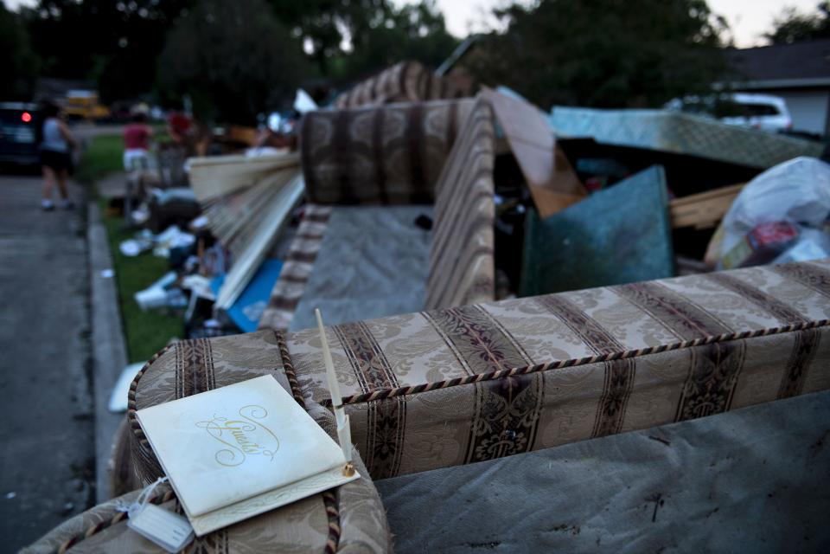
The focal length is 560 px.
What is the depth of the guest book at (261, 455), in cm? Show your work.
Endpoints: (171, 488), (327, 432)
Actual size ~ 24.9 cm
Apparent size = sqrt((327 - 171)**2 + (488 - 432)**2) = 166 px
Depth = focal length * actual size / apparent size = 560 * 24.9 / 166 = 84.0 cm
